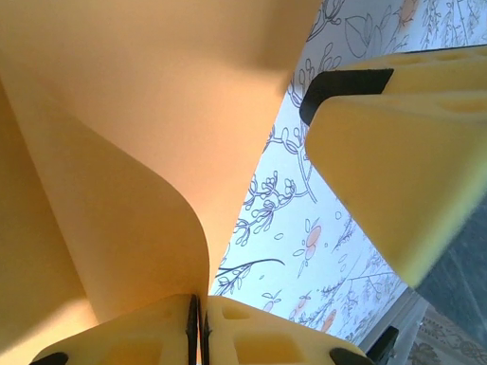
Please state the horizontal and vertical adjustment that aligns the gripper's axis with the orange paper at 123,91. (in mm)
left: 17; up: 53
What advance is still needed to bring the fingertips level with the orange paper at 123,91 (mm)? Just the number.
14
